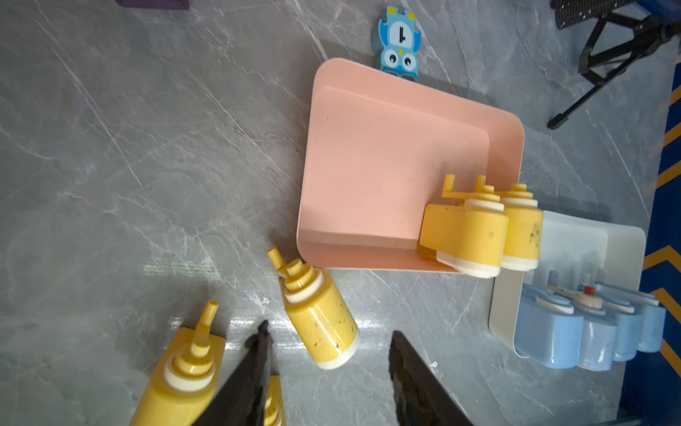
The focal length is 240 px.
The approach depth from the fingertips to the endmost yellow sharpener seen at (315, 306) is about 2.7 in.
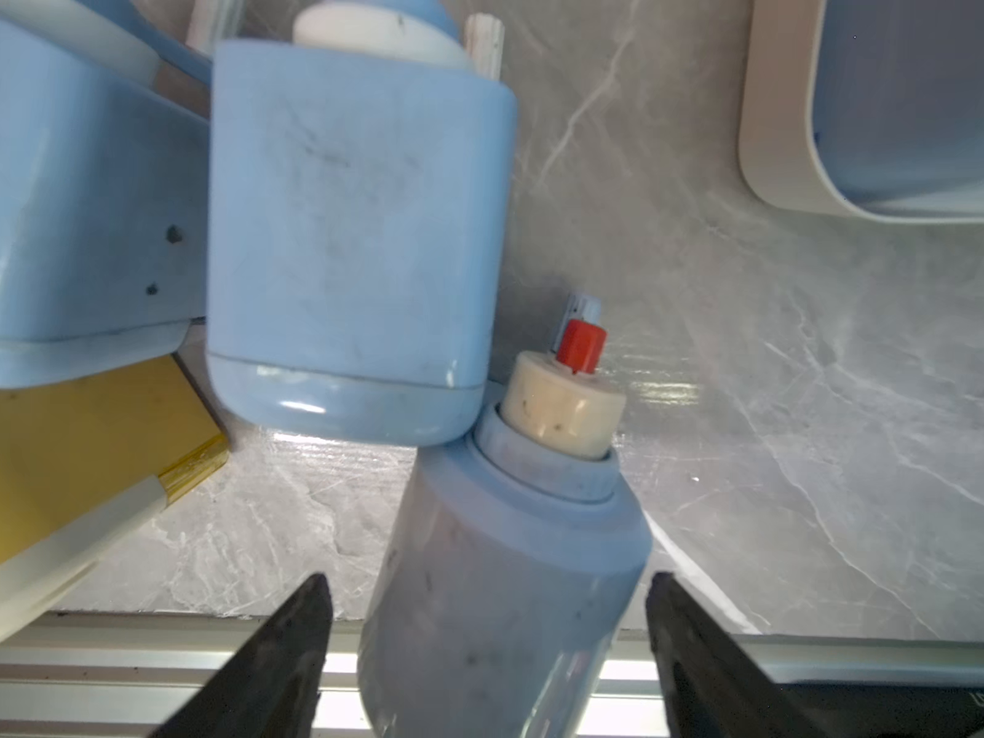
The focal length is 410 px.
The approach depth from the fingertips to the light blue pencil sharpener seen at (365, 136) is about 0.5 in.
